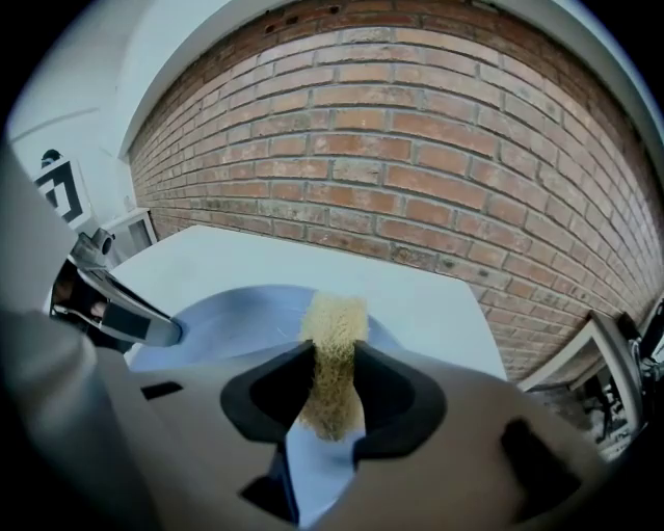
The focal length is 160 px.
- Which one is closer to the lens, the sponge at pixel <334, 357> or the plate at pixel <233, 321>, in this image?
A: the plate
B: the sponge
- B
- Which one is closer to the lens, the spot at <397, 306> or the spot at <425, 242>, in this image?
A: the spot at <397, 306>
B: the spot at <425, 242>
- A
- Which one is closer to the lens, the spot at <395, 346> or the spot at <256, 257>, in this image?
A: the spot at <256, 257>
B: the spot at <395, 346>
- B
